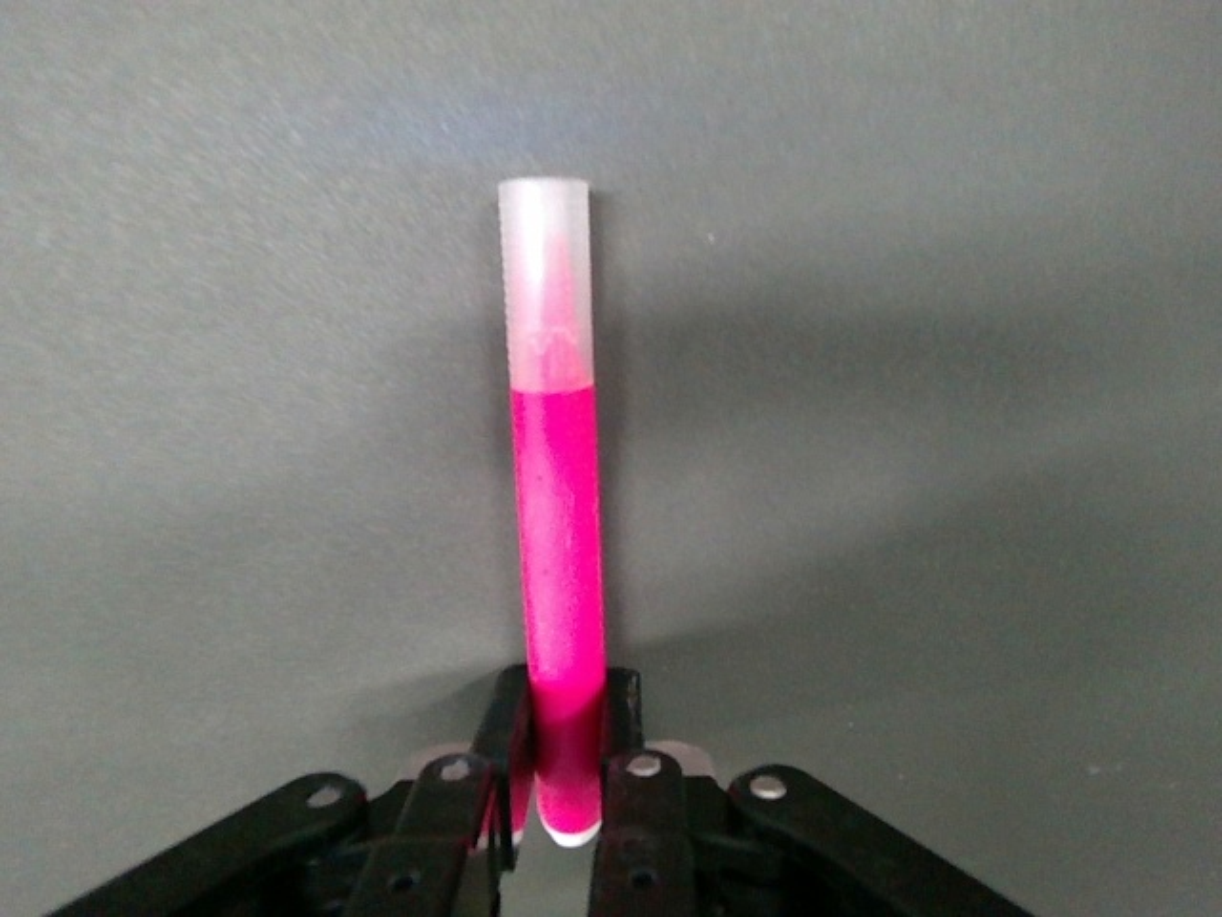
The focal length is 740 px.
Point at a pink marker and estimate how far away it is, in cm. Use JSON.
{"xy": [545, 211], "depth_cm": 12.0}
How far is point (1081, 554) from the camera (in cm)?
16.2
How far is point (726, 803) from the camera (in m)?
0.12
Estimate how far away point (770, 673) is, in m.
0.17
